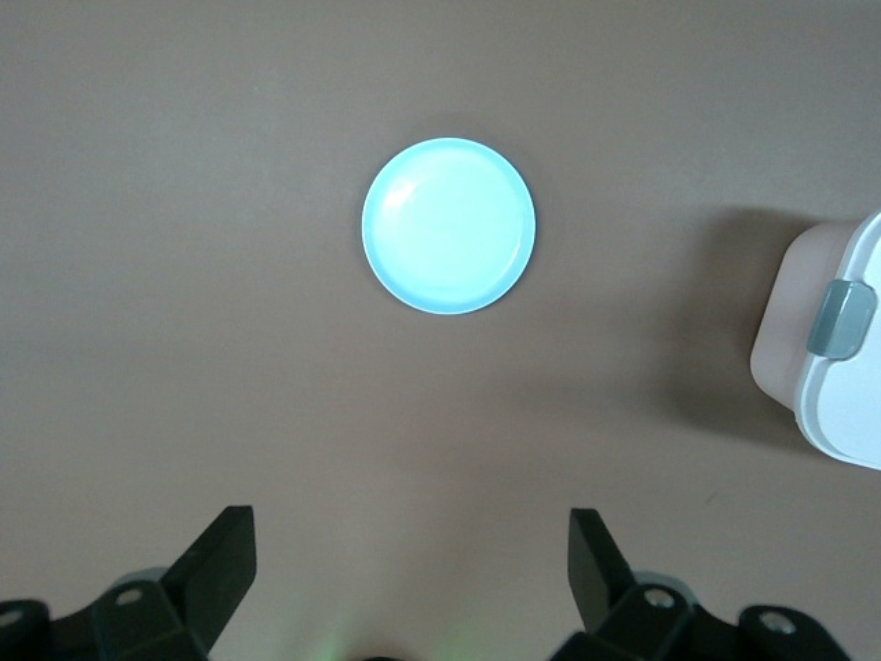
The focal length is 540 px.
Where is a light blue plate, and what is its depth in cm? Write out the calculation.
Position in the image: (448, 230)
Endpoints: (448, 138), (448, 313)
Apparent size = 313 - 138 = 175 px
Real size ≈ 18.4 cm
Distance from the camera = focal length × real size / apparent size = 540 × 18.4 / 175 = 56.8 cm
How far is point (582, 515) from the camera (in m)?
0.14
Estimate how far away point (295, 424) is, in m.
0.64
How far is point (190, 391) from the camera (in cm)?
63.2
